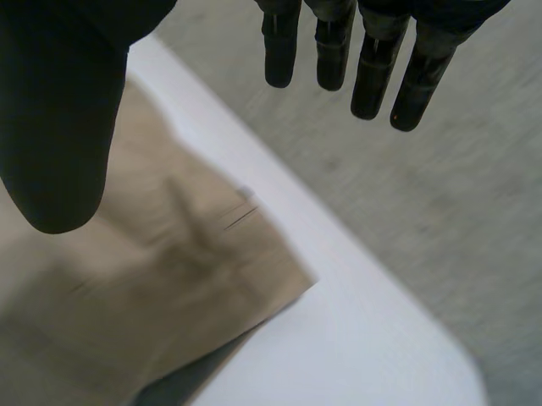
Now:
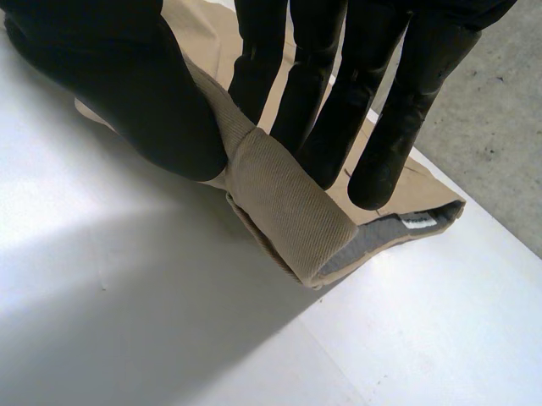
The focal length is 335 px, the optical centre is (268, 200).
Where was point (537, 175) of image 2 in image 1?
[367, 184]
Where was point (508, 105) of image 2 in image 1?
[345, 122]
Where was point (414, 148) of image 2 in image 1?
[273, 157]
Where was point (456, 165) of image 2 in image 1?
[308, 173]
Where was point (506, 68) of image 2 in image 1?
[341, 90]
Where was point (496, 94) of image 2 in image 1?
[336, 111]
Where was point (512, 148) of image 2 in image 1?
[349, 160]
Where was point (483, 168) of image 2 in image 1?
[328, 177]
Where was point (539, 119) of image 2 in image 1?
[366, 136]
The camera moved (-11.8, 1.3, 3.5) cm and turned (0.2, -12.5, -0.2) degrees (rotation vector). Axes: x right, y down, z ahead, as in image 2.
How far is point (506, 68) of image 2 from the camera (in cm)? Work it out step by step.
Match in image 1: (341, 90)
Lens distortion: small
Corrected for the turn = (341, 90) rotated by (-0.2, 12.5, 0.2) degrees = (423, 83)
Disparity in x = 423 − 506 = -83 px
Pixels from centre = 423 − 268 = 155 px
Depth = (focal length × move right − pixels from centre × move ahead) ÷ disparity = (335 × (-11.8) − 155 × 3.5) ÷ (-83) = (-3953 − 542.5) ÷ (-83) = -4495.5 ÷ (-83) = 54.2 cm
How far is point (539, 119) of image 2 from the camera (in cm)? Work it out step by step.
Match in image 1: (366, 136)
Lens distortion: small
Corrected for the turn = (366, 136) rotated by (-0.2, 12.5, 0.2) degrees = (452, 132)
Disparity in x = 452 − 539 = -87 px
Pixels from centre = 452 − 268 = 184 px
Depth = (focal length × move right − pixels from centre × move ahead) ÷ disparity = (335 × (-11.8) − 184 × 3.5) ÷ (-87) = (-3953 − 644) ÷ (-87) = -4597 ÷ (-87) = 52.8 cm
